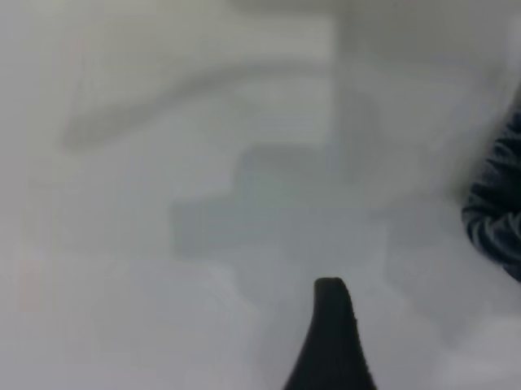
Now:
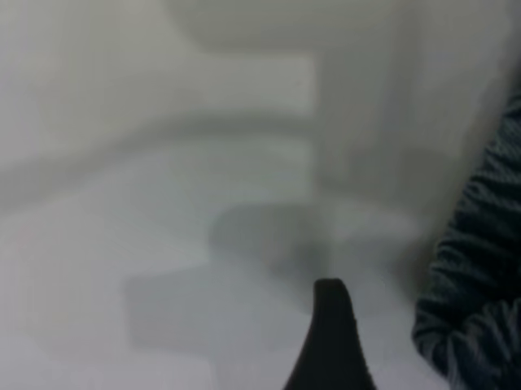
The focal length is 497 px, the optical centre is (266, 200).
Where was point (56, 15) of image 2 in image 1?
out of view
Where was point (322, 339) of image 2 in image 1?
on the gripper
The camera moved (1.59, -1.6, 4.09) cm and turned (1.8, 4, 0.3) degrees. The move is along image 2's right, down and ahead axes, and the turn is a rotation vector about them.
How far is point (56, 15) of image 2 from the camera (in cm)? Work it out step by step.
Same point in image 1: out of view, so can't triangulate
Depth by eye ≈ 10.4 cm
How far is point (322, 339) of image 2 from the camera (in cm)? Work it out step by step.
Same point in image 1: it moves with the camera, so can't triangulate
Depth by eye ≈ 9.7 cm
